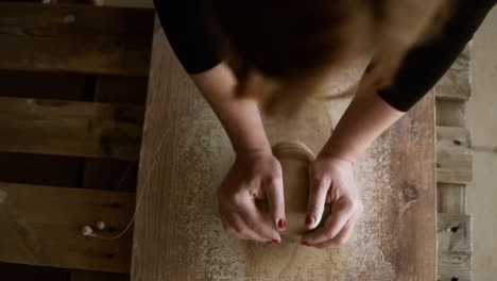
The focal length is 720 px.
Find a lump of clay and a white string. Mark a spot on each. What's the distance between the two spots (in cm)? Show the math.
Lump of clay: at (295, 183), depth ≈ 106.4 cm
White string: at (137, 201), depth ≈ 114.3 cm
Gap across the image ≈ 25.0 cm
Depth gap = 114.3 − 106.4 = 7.9 cm
Straight-line distance = √(gap across the image² + depth gap²) = √(25.0² + 7.9²) = 26.2 cm
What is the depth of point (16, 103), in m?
1.306
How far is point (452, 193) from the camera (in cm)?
126.0
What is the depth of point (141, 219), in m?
1.140
